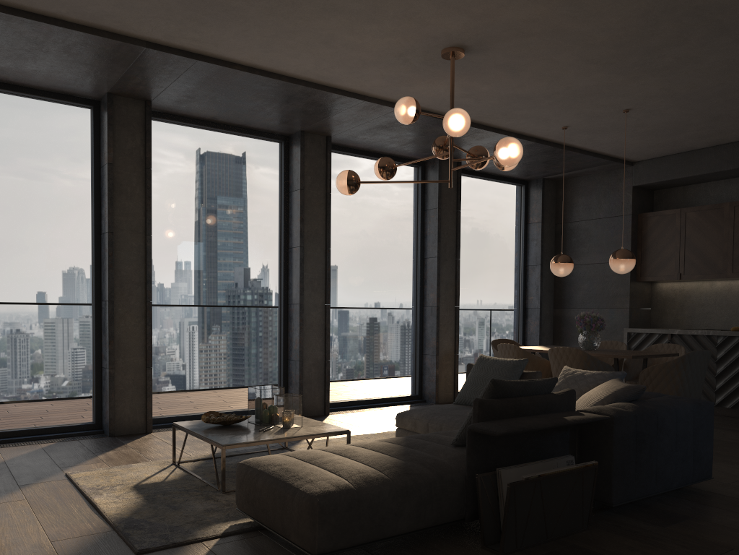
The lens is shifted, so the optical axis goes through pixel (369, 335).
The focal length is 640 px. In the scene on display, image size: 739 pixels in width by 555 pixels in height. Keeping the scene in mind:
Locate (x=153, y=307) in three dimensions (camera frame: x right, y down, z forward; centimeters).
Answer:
(-207, -27, 612)

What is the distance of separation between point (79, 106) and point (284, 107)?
1.82 m

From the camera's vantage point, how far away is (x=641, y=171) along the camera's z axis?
8.00m

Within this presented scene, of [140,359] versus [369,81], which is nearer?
[369,81]

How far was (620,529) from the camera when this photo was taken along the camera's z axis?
3357 mm

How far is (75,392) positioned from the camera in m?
5.75

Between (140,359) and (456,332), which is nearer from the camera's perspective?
(140,359)

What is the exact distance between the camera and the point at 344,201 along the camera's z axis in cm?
733

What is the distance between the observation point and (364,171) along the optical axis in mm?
7479

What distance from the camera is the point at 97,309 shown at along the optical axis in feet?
19.0

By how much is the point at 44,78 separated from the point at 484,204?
5.44 metres

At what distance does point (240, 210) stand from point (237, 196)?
14 centimetres

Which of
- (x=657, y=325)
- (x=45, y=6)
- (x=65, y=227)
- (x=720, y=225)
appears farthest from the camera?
(x=657, y=325)

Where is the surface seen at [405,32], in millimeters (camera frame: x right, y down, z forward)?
(246, -2091, 4392)

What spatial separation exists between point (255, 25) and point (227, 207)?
7.99 ft

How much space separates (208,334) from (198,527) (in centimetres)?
340

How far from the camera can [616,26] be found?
4270 mm

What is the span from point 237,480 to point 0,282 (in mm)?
3379

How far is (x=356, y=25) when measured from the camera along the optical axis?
4299 mm

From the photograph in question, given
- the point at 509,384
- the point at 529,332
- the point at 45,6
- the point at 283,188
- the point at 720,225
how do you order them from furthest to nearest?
the point at 529,332, the point at 720,225, the point at 283,188, the point at 45,6, the point at 509,384

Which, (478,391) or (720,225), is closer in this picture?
(478,391)

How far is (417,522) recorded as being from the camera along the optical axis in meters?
3.04

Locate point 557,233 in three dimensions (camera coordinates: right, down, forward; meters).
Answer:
(2.67, -1.45, 9.06)
